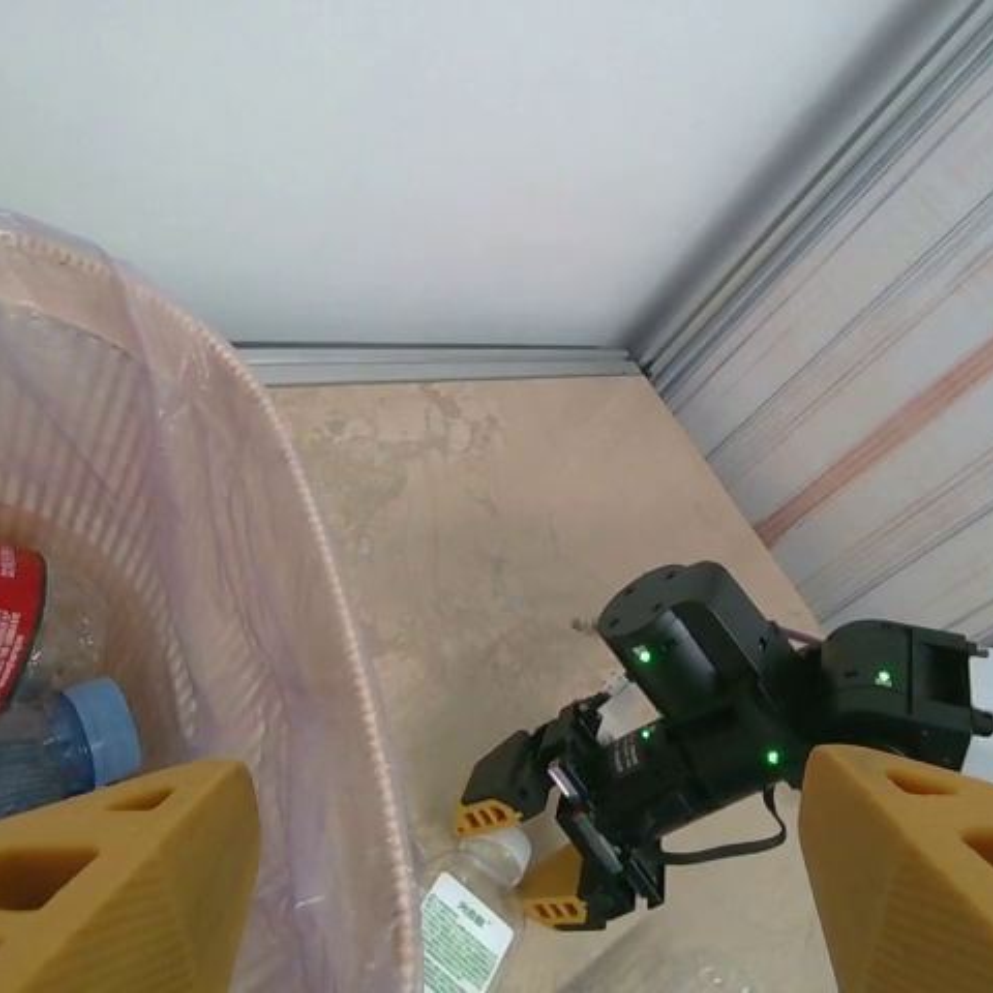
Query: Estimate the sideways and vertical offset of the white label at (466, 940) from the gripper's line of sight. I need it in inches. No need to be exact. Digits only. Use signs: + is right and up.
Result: (-1, -13)
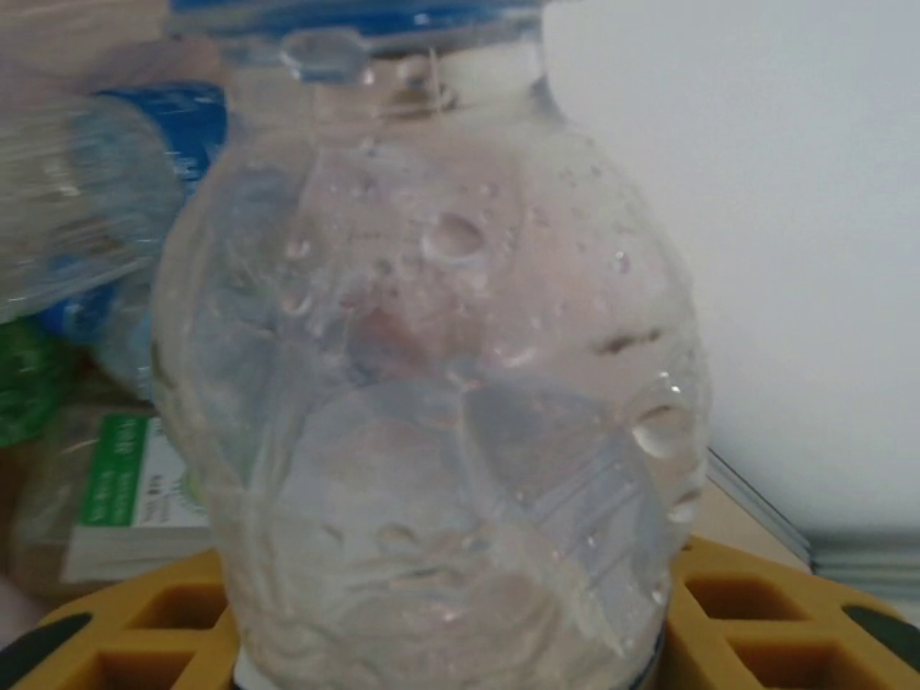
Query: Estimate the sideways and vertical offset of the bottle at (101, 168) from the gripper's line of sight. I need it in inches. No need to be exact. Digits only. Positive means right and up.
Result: (-5, +2)
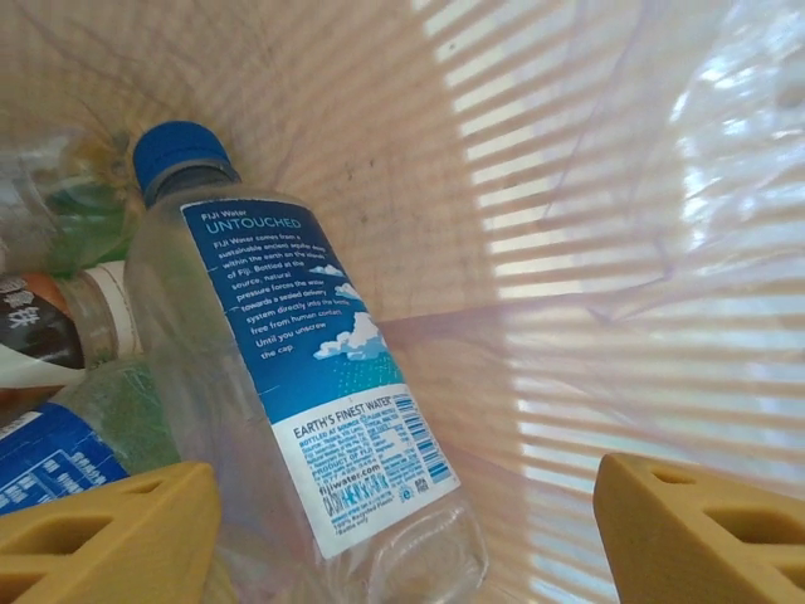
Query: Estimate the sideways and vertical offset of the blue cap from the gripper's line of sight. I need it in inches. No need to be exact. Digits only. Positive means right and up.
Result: (-3, +2)
